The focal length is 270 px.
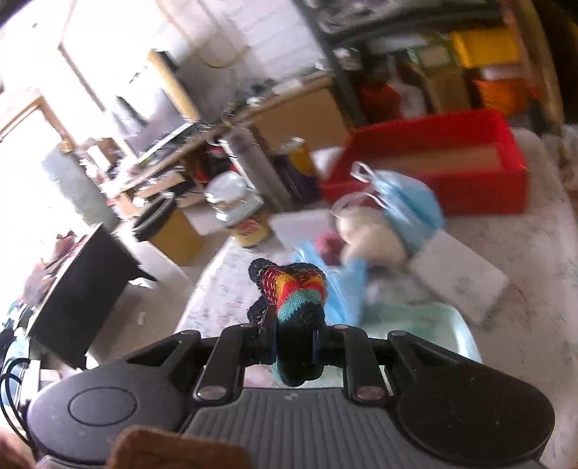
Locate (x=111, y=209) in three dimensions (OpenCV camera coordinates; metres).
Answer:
(-2.417, -0.564, 3.023)

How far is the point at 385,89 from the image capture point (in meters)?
0.660

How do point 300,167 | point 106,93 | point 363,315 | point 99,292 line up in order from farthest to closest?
point 106,93 → point 99,292 → point 300,167 → point 363,315

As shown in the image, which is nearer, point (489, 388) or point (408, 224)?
point (489, 388)

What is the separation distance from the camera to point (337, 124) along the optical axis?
0.776 metres

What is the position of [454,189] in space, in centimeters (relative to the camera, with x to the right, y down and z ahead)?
(19.2, -7.3, 27.1)

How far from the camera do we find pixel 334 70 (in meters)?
0.633

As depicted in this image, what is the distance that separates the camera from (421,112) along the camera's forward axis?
708 mm

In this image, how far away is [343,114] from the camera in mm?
756

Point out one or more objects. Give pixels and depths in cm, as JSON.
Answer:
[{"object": "cream plush", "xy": [372, 234], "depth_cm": 27.4}, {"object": "rainbow-striped knit sock", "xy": [292, 284], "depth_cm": 12.3}, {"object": "red box", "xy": [469, 188], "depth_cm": 25.9}, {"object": "yellow bin", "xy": [169, 230], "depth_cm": 108.2}]

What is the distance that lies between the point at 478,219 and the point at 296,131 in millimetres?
724

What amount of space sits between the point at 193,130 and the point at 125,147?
81.4 centimetres

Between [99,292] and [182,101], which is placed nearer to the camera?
[99,292]

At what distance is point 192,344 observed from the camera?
7.7cm

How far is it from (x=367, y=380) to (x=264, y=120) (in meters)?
0.958

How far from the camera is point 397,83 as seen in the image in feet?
2.159

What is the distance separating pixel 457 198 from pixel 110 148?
258.6cm

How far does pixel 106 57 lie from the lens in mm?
1191
